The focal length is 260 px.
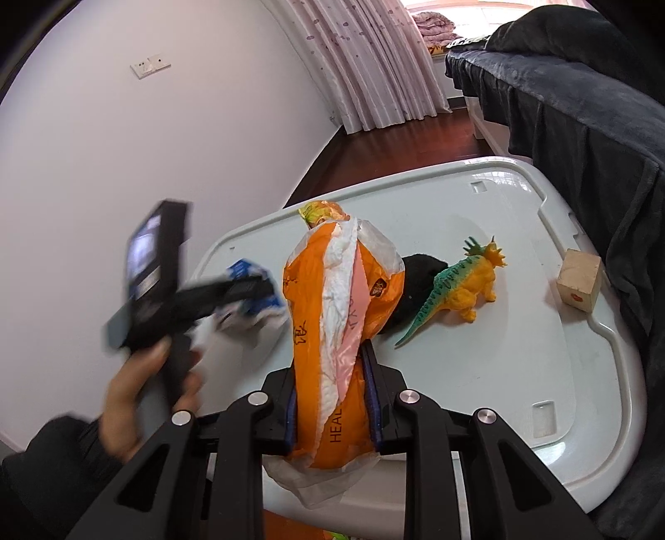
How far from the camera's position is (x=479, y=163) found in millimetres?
307

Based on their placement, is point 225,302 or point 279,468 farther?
point 225,302

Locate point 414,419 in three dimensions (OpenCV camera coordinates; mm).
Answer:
(23, 39, 67)

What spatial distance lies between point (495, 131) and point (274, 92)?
1.146m

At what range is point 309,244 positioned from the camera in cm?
10.7

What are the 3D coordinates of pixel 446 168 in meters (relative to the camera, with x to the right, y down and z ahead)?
(0.169, -0.184, 0.334)

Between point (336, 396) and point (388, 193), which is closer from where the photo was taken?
point (336, 396)

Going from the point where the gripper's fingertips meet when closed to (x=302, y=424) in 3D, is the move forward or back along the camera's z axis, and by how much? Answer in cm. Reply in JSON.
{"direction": "back", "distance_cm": 5.0}

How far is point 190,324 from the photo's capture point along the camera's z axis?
0.545ft

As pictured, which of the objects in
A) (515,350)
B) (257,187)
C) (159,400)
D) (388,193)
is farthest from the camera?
(257,187)

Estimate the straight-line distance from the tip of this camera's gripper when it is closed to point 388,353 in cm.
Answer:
10.1

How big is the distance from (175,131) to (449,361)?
1003 millimetres

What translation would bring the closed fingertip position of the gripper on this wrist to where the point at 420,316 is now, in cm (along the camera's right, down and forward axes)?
(6.9, -1.3, 7.4)

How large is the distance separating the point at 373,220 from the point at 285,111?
129.9 cm

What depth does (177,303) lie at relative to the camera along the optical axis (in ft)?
0.505

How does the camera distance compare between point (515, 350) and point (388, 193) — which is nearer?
point (515, 350)

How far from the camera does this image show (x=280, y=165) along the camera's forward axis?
1175 millimetres

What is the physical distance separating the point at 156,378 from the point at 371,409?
155mm

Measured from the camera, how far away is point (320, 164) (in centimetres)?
148.6

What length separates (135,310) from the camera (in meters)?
0.131

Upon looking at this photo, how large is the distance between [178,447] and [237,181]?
1.072m

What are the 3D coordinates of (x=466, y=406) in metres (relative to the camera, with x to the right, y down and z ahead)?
(0.097, 0.087, 0.157)

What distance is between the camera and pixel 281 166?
1.180 meters

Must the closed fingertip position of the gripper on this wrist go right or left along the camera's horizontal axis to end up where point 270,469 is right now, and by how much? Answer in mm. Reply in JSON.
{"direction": "left", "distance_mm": 27}

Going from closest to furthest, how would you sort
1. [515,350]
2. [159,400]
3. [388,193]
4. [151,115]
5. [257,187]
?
[159,400] → [515,350] → [388,193] → [151,115] → [257,187]

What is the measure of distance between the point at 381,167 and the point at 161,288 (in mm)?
1374

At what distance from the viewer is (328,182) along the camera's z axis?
4.670 ft
